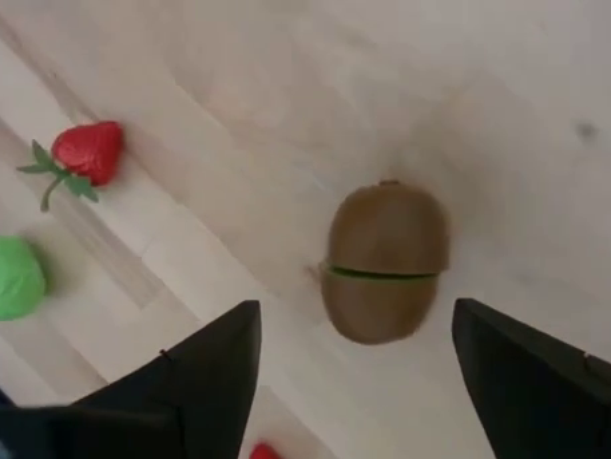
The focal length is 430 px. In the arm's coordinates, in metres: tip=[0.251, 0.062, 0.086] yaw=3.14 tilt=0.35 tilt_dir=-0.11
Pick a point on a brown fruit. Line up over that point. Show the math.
Brown fruit: pixel (388, 240)
Spot straight below the gripper: (395, 248)
Offset right in the image ≈ -0.003 m
Offset up in the image ≈ 0.003 m
Image right, in the arm's axes = (cos(yaw), sin(yaw)) = (cos(3.14), sin(3.14)) = (-1.000, 0.002)
Image up, in the arm's axes = (-sin(yaw), cos(yaw)) = (-0.002, -1.000)
Move = offset right × image right + offset up × image up = -0.003 × (-1.000, 0.002) + 0.003 × (-0.002, -1.000) = (0.003, -0.003) m
Goal = tip + move = (0.251, 0.062) + (0.003, -0.003) = (0.254, 0.059) m
Distance to move = √(0.003² + (-0.003)²) = 0.004 m
Lined up already (within 0.02 m)? 0.004 < 0.02, so yes
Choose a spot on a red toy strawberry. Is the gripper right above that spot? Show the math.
Red toy strawberry: pixel (88, 145)
Spot straight below the gripper: (395, 248)
Offset right in the image ≈ -0.154 m
Offset up in the image ≈ 0.031 m
Image right, in the arm's axes = (cos(yaw), sin(yaw)) = (cos(3.14), sin(3.14)) = (-1.000, 0.002)
Image up, in the arm's axes = (-sin(yaw), cos(yaw)) = (-0.002, -1.000)
Move = offset right × image right + offset up × image up = -0.154 × (-1.000, 0.002) + 0.031 × (-0.002, -1.000) = (0.154, -0.031) m
Goal = tip + move = (0.251, 0.062) + (0.154, -0.031) = (0.405, 0.031) m
Distance to move = √(0.154² + (-0.031)²) = 0.157 m
Lined up (within 0.02 m)? 0.157 ≥ 0.02, so no
